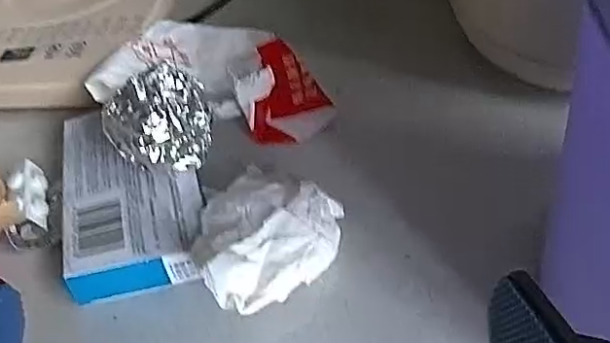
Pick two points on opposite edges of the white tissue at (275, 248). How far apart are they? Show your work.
Actual size ≈ 5.0 cm
Edge pixels: (228, 188), (303, 284)
Size in the image = √((303 − 228)² + (284 − 188)²) = 122 px
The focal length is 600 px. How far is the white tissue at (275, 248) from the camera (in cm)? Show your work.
Depth = focal length × actual size / size in the image = 600 × 5.0 / 122 = 24.6 cm
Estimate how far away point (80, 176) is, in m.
0.27
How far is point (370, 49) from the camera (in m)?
0.35
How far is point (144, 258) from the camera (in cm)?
23.2
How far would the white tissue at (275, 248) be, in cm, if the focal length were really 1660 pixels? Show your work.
Depth = focal length × actual size / size in the image = 1660 × 5.0 / 122 = 68.0 cm
